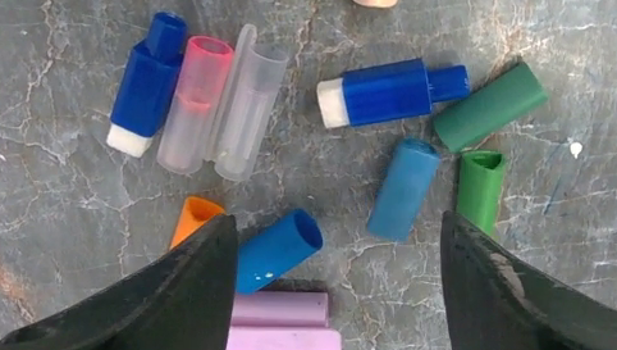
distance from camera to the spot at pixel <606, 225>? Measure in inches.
6.7 inches
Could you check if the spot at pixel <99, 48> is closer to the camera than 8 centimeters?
nope
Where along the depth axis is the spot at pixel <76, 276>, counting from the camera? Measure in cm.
20.3 centimeters
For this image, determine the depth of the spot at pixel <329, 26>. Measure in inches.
5.9 inches
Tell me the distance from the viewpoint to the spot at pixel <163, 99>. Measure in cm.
15.4 centimeters
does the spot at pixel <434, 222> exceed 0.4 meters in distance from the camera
nope
